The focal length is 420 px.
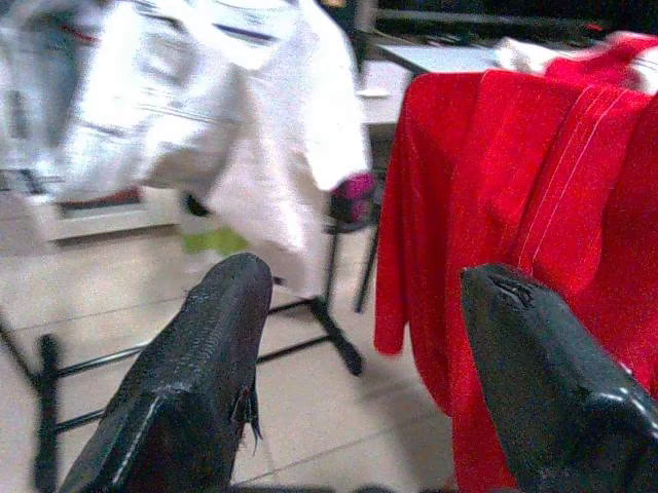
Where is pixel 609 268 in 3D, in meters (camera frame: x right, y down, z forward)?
(0.152, 0.012, 0.226)

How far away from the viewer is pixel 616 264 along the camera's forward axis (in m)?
0.223

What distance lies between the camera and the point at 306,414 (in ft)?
3.017

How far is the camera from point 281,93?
2.043ft

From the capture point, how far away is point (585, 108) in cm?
21.9

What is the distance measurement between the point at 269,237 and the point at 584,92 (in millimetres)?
525

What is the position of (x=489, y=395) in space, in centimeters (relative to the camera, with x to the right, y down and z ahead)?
(3.3, 3.1, 8.7)

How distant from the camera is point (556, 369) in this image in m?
0.062

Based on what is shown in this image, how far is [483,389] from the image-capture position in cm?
9.0

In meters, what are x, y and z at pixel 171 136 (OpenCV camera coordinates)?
(-0.215, -0.148, 0.552)

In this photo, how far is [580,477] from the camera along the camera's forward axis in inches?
2.38

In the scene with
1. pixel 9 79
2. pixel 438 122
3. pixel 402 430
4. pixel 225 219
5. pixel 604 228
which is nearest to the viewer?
pixel 604 228

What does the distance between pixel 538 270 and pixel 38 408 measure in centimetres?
97.0

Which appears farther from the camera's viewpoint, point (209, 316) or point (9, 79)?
point (9, 79)

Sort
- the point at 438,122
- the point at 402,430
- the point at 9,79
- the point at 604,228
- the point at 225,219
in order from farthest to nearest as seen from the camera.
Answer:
the point at 402,430, the point at 225,219, the point at 9,79, the point at 438,122, the point at 604,228

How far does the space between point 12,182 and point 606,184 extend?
67.3cm

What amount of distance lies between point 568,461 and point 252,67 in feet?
2.184

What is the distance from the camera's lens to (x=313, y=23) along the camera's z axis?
1.908ft

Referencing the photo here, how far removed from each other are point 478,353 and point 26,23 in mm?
675

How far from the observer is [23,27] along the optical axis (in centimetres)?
52.2

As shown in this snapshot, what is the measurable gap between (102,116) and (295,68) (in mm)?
268

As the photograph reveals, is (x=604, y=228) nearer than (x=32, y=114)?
Yes

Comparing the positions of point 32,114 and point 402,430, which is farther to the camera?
point 402,430
